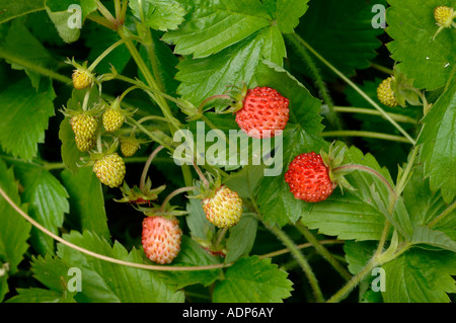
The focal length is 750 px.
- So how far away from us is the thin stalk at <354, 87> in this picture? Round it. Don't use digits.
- Twenty centimetres
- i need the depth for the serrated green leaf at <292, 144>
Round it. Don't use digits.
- Nineteen centimetres
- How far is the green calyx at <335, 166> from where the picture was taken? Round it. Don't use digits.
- Eighteen centimetres
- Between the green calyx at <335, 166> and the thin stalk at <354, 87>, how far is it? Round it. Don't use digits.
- Three centimetres
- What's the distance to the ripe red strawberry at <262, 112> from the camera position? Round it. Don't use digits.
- Seventeen centimetres
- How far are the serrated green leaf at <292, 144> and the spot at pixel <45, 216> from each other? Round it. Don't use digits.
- Eight centimetres
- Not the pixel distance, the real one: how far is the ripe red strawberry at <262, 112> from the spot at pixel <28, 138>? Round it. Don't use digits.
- Seven centimetres
